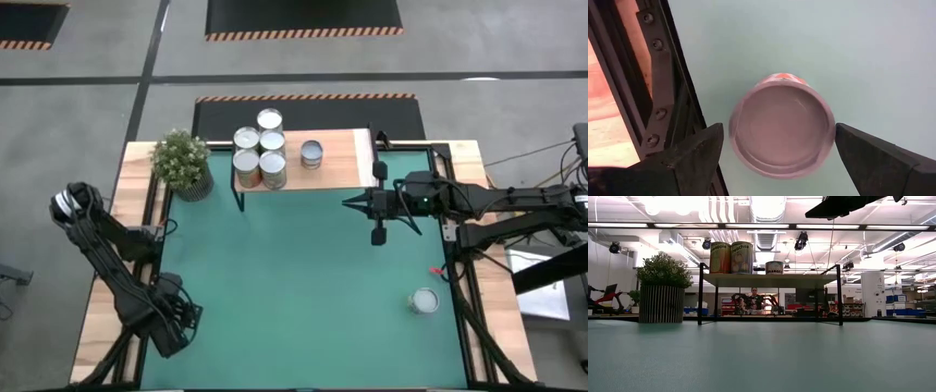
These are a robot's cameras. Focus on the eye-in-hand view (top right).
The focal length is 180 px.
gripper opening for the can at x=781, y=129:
0.061 m
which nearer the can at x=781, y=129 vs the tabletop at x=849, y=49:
the can
